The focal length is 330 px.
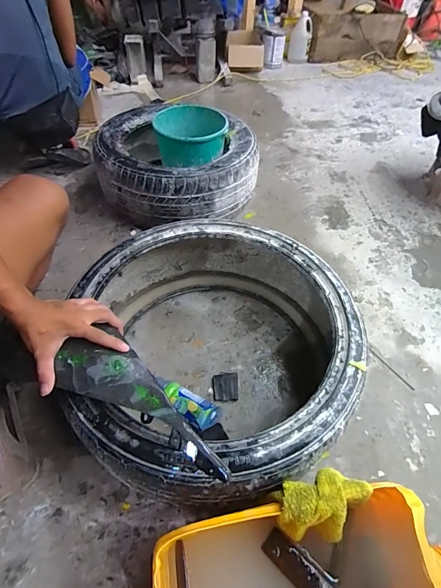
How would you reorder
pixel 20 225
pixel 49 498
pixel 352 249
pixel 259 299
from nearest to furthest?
1. pixel 20 225
2. pixel 49 498
3. pixel 259 299
4. pixel 352 249

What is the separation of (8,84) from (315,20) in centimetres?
209.7

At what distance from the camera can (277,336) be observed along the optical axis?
0.93 metres

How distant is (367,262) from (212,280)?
0.55 metres

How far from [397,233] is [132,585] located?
1.27 metres

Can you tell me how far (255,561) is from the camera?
0.57 metres

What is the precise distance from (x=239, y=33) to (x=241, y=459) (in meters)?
2.72

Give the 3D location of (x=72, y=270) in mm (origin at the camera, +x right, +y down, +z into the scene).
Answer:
(-484, -77, 1068)

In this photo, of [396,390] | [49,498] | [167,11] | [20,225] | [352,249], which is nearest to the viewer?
[20,225]

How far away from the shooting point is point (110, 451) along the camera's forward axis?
1.663 ft

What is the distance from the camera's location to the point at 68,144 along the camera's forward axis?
132.1 cm

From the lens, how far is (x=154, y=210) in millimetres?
1088

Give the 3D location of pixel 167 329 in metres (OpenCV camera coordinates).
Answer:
(-0.152, 0.102, 0.930)

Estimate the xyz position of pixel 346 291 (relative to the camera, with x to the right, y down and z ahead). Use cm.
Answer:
(27.4, -0.5, 71.2)

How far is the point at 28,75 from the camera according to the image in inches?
41.70

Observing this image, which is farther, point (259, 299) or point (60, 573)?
point (259, 299)

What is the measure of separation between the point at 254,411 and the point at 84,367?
449 mm

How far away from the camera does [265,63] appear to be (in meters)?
2.27

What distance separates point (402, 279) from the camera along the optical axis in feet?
3.54

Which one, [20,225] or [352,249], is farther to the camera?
[352,249]

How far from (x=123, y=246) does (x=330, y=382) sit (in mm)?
544

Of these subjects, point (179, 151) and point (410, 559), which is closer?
point (410, 559)

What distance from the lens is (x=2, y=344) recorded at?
0.52 metres
